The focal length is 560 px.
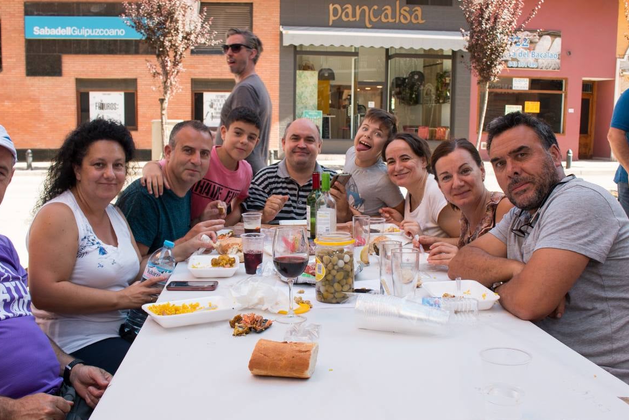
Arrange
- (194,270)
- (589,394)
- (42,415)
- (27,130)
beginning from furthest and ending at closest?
(27,130) → (194,270) → (42,415) → (589,394)

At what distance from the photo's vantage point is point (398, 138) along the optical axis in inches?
166

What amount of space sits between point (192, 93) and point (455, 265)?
52.7 feet

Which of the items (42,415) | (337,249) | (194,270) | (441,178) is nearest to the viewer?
(42,415)

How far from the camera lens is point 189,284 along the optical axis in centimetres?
253

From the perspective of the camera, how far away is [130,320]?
2698 mm

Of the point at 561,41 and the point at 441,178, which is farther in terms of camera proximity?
the point at 561,41

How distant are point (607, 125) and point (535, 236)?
64.8 ft

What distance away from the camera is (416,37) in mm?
17244

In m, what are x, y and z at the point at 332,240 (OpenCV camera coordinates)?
(0.07, 0.12, 2.22)

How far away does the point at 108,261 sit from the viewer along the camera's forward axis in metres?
2.66

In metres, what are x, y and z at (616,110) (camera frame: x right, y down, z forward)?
(2.74, -0.91, 5.08)

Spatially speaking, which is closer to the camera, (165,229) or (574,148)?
(165,229)

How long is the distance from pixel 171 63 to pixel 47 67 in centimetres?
468

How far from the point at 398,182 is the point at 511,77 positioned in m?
16.2

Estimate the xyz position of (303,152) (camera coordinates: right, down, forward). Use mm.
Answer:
(-85, -440, 4329)

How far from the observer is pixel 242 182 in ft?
14.9

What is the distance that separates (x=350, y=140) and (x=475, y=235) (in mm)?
15274

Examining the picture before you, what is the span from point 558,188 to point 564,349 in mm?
773

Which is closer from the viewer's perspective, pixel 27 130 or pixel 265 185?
pixel 265 185

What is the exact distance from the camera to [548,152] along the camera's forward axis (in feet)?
7.83

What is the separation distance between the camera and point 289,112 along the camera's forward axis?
1790 centimetres

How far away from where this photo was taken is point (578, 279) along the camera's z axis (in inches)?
86.1
